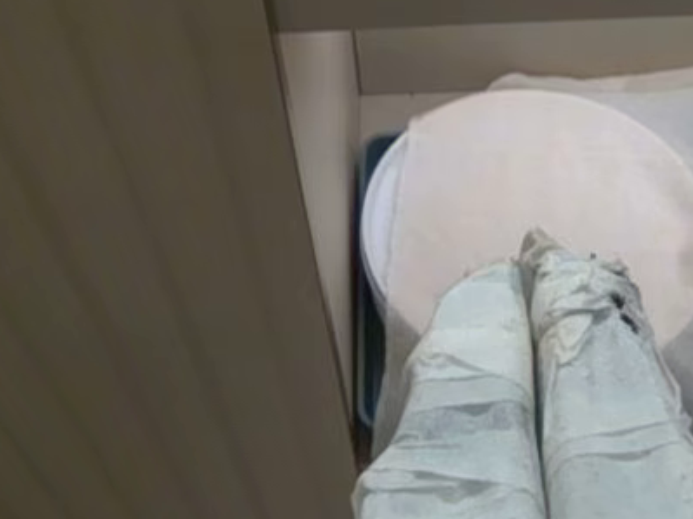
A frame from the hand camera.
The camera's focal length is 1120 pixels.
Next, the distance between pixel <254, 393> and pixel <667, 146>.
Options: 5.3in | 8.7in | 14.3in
14.3in
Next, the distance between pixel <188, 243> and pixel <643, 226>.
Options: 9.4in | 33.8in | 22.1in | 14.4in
14.4in
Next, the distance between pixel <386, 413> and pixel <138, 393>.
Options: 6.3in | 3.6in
6.3in
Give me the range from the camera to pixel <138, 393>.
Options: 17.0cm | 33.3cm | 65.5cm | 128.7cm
65.5cm
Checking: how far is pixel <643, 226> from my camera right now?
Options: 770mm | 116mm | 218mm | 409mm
770mm
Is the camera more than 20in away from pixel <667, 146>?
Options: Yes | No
Yes
